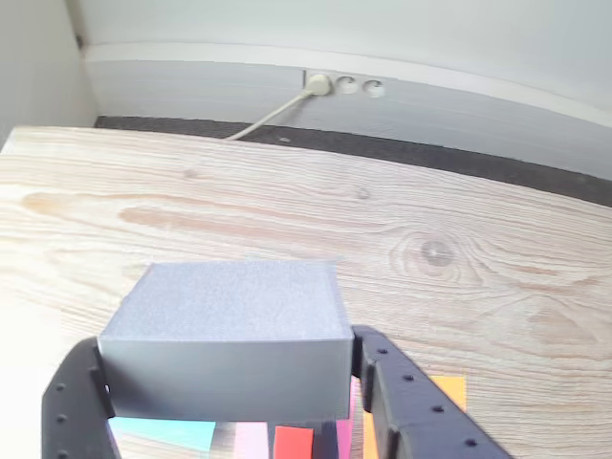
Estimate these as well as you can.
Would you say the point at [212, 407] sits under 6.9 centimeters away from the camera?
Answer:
no
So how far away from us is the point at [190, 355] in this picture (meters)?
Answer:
about 0.109 meters
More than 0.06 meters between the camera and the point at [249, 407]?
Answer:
yes
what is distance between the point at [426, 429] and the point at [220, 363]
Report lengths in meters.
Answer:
about 0.065 meters
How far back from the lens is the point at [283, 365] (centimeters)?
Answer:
about 11.1 centimeters
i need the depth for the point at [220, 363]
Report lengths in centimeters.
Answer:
about 11.0 centimeters
